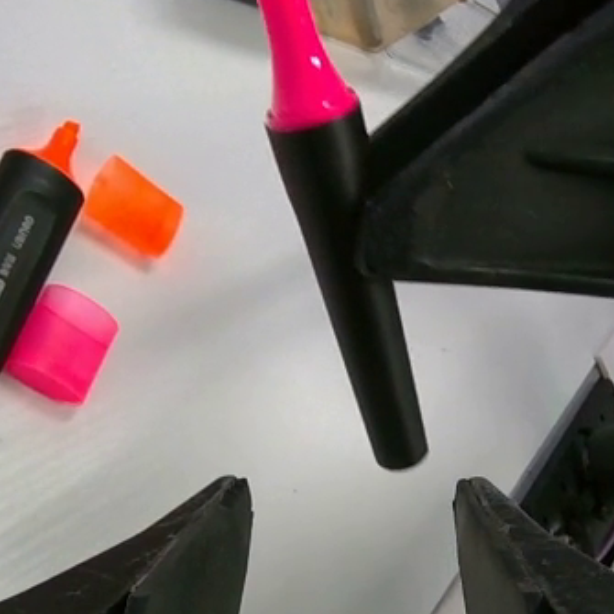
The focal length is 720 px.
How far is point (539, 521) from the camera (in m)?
0.431
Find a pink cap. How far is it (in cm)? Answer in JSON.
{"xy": [66, 338], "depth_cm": 22.3}
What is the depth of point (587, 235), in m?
0.134
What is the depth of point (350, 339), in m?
0.136
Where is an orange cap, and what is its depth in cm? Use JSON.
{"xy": [127, 204], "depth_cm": 25.4}
